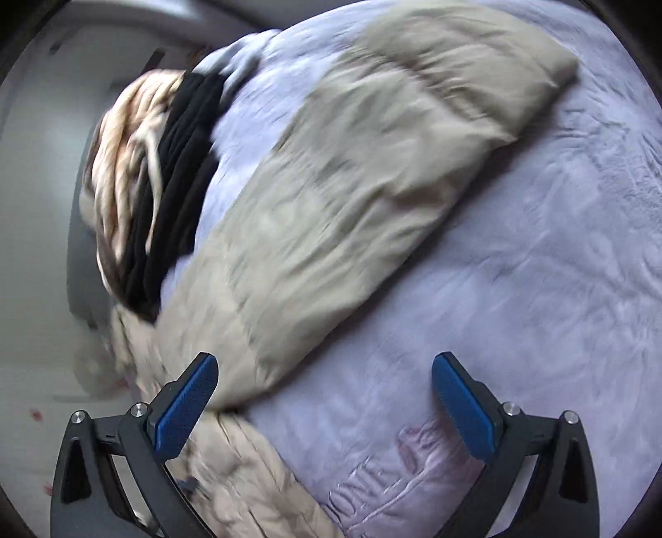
Prompt: From the camera's point of view, is the point at [261, 130] or the point at [474, 409] farther away?
Response: the point at [261, 130]

Prompt: Report the depth value at the point at [355, 76].
Response: 124 mm

Prompt: Checking: how far is the point at [253, 138] from my camera right now?
Response: 226 mm

Prompt: Say how far the point at [355, 76] is from the point at [261, 130].
Response: 123 mm

Prompt: What's the distance to the point at [270, 194] from the camera position?
Response: 176 mm

Prompt: How far is the point at [219, 211] to the point at [341, 222]?
Response: 200 mm

